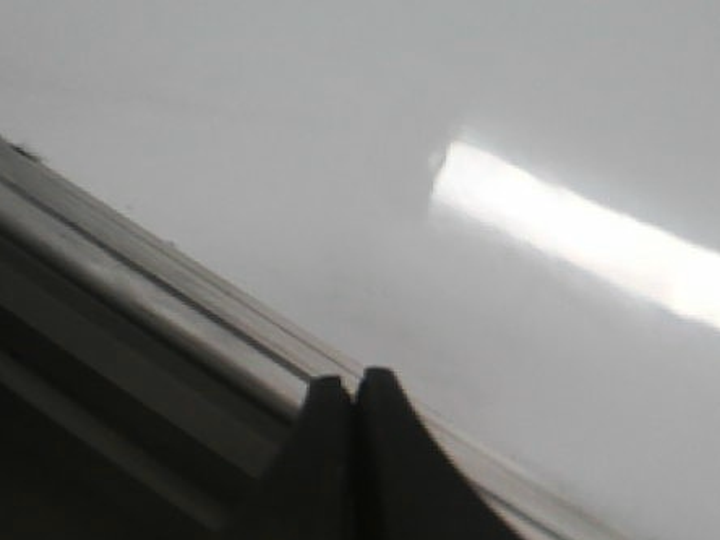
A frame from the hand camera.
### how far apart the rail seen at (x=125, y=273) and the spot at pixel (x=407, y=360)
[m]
0.078 metres

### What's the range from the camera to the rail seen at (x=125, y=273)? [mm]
210 millimetres

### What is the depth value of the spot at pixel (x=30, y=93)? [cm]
23.1 centimetres

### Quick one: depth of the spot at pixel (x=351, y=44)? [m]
0.235 metres

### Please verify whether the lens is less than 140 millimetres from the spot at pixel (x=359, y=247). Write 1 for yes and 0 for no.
0

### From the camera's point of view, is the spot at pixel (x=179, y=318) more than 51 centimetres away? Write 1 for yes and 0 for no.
0

